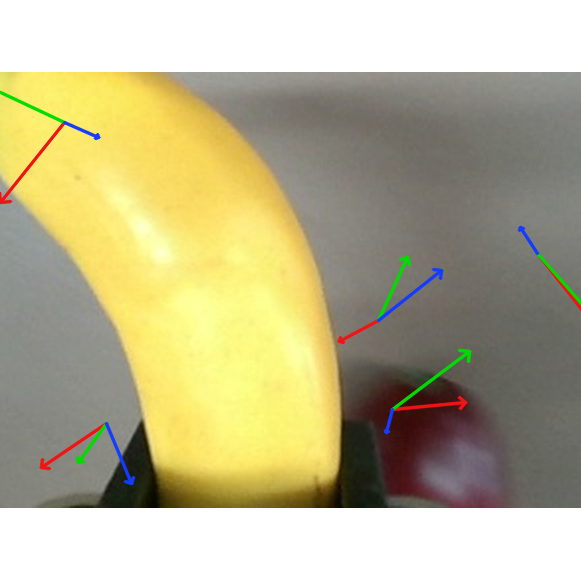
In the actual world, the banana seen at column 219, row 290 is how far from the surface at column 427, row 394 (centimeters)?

15.4cm

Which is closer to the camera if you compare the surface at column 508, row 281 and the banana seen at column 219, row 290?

The banana seen at column 219, row 290

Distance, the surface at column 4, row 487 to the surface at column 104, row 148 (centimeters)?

24.0cm

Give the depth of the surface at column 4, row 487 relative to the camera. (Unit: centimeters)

32.3cm

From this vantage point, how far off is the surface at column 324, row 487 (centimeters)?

13.7cm

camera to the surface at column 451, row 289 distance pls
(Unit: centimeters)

29.1cm

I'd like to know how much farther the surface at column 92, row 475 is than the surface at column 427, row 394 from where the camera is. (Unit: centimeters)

5.6cm

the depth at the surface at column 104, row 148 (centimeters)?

12.3cm

